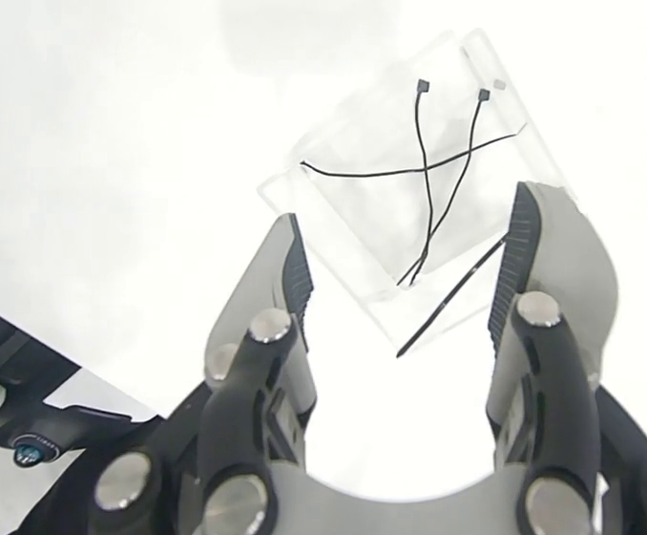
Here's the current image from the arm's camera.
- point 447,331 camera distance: 22.4 centimetres
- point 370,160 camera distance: 18.3 centimetres
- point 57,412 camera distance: 76.3 centimetres
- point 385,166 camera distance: 18.3 centimetres
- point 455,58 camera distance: 15.4 centimetres
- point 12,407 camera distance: 74.0 centimetres
